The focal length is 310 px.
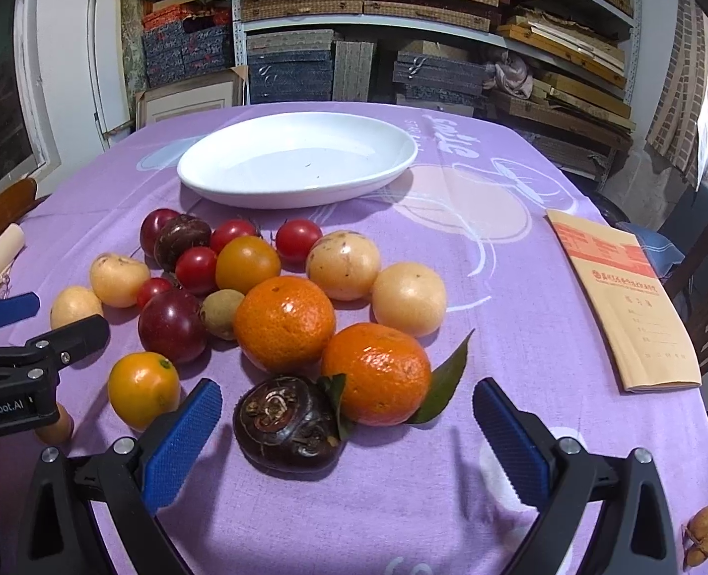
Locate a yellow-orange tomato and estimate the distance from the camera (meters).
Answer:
[142,389], 0.103 meters

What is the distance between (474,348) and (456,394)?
0.03 meters

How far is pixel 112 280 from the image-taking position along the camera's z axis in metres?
0.15

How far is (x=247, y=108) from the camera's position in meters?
0.60

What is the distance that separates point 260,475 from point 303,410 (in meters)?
0.04

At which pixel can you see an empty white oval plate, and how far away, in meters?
[232, 195], 0.216 meters

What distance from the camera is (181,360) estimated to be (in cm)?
13.5

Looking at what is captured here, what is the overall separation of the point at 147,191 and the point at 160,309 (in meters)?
0.27

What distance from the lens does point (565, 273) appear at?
22.1cm

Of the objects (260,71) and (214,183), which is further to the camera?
(260,71)

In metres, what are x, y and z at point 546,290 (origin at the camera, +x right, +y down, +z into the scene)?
(0.150, 0.002, 0.203)

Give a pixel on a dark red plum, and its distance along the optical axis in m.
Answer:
(172,324), 0.129 m

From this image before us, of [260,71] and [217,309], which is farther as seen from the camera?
[260,71]

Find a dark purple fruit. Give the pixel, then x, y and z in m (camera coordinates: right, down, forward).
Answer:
(287, 423), at (-0.026, 0.054, 0.110)

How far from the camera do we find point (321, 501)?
0.11 meters

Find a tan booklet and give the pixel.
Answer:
(624, 297)

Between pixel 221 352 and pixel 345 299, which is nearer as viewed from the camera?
pixel 221 352

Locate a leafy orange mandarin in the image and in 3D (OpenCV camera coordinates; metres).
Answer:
(376, 372), at (0.008, 0.032, 0.111)

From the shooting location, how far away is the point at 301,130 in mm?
384

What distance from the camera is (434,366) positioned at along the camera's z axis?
15.7 centimetres

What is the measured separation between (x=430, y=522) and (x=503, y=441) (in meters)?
0.06

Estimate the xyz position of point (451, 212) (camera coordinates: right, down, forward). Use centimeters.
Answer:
(9.1, -7.1, 27.1)

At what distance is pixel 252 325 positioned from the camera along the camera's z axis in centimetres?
12.7
